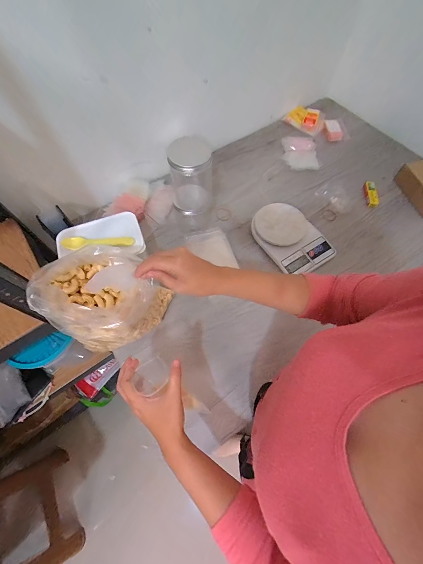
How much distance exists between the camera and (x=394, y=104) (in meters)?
0.674

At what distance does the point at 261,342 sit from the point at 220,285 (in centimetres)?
26.7

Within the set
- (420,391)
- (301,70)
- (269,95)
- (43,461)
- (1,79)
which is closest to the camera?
(420,391)

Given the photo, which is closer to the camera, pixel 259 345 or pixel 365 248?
pixel 259 345

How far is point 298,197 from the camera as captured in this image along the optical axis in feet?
2.508

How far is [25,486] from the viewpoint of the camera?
1.038 m

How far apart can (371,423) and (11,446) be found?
1.415 meters

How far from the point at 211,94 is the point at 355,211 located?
0.612 m

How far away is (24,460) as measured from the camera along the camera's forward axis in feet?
3.502

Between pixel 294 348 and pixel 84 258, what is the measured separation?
0.460 metres

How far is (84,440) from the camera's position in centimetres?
121.0

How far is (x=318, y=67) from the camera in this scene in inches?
26.54

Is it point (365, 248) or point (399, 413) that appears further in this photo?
point (365, 248)

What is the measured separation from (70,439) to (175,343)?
1038 mm

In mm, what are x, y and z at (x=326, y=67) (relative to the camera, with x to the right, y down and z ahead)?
(303, -567, 663)

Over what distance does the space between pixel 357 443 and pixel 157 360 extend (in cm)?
42.3

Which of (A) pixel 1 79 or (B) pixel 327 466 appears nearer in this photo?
(B) pixel 327 466

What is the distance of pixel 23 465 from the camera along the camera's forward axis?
1.060 metres

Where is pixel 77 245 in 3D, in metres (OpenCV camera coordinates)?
(-0.308, -0.083, 0.576)

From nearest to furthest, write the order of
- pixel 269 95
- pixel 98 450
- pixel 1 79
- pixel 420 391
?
pixel 420 391 < pixel 1 79 < pixel 269 95 < pixel 98 450

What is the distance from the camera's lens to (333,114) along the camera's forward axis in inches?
40.84

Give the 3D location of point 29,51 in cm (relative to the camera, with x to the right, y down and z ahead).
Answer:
(-35.3, -44.6, 48.5)

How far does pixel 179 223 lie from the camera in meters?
0.691
